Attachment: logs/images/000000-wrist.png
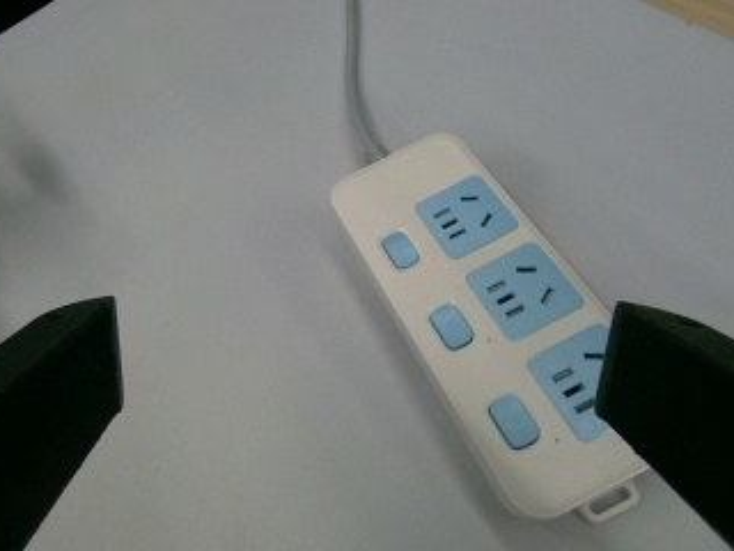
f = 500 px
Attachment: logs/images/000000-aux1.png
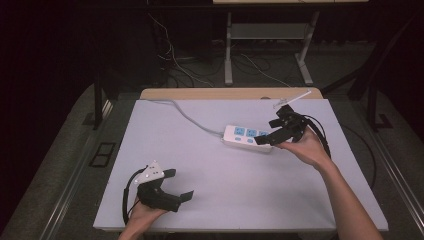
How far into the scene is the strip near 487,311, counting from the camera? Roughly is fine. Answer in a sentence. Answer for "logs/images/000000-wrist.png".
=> It's roughly 20 centimeters from the lens.
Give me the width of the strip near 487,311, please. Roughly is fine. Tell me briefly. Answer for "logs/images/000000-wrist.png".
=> About 7 centimeters, judging by the image.
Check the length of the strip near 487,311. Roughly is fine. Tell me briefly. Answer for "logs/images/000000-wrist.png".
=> Best guess, 18 centimeters.
